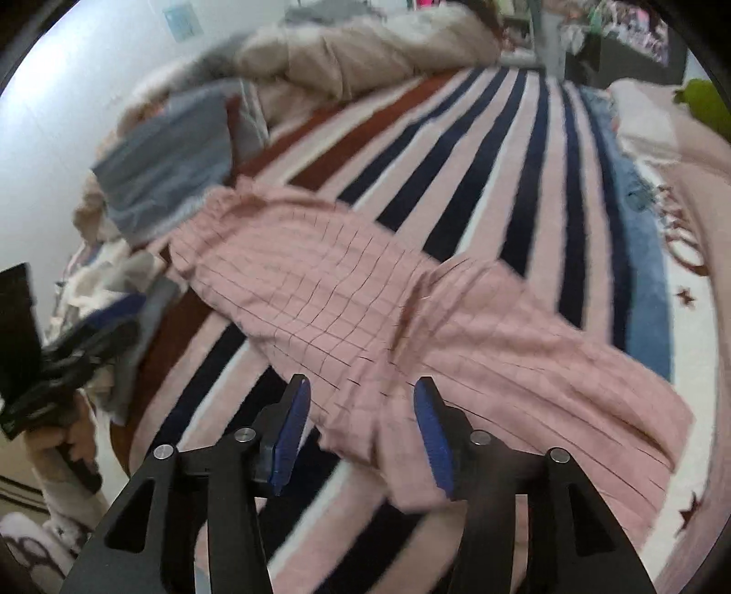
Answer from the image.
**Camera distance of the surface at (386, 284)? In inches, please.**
Roughly 8.8 inches from the viewpoint.

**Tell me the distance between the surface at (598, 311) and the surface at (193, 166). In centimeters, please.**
Best guess: 60.1 centimeters.

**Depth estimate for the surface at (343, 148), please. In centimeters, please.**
The camera is 41.3 centimeters from the surface at (343, 148).

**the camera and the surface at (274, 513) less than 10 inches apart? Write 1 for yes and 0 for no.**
1

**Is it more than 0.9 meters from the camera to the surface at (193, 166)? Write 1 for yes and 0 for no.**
0

